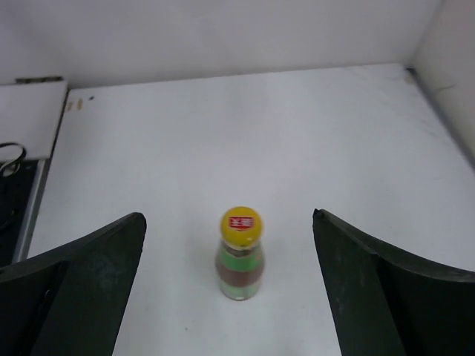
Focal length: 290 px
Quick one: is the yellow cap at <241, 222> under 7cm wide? yes
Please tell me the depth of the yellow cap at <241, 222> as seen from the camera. Depth: 22.5cm.
